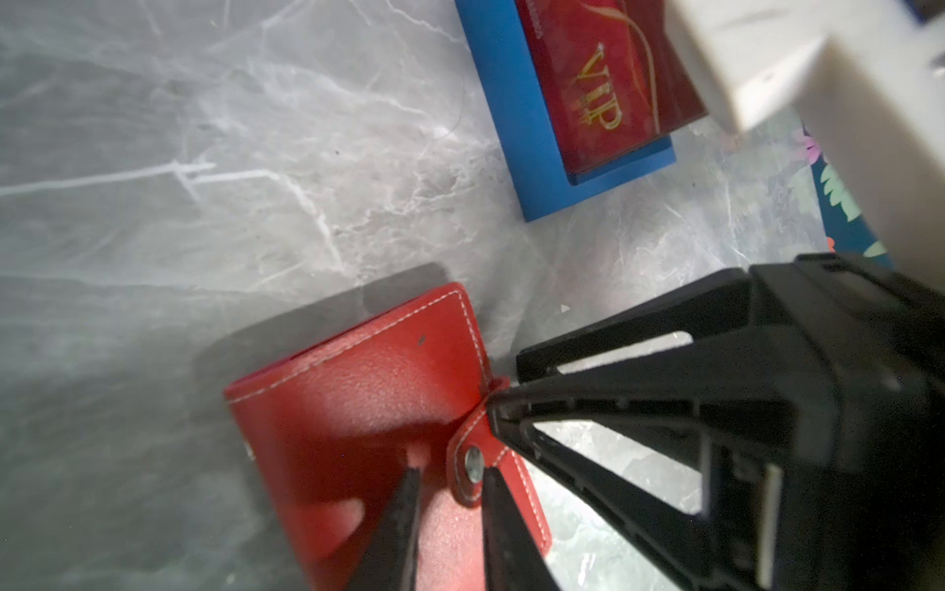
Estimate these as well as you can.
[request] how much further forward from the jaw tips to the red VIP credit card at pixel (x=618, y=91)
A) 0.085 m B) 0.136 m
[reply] A) 0.085 m
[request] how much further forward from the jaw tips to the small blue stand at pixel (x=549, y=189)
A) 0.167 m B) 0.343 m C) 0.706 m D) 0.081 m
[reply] D) 0.081 m
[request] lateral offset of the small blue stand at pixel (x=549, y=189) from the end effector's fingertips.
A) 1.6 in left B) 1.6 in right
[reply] B) 1.6 in right
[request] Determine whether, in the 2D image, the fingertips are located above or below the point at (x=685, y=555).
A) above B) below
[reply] A) above
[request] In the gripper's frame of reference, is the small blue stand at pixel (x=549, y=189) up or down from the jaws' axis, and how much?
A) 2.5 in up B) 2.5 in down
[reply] A) 2.5 in up
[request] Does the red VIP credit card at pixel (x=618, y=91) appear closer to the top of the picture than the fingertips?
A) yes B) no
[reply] A) yes
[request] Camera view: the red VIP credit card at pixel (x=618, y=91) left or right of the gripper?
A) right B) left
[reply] A) right
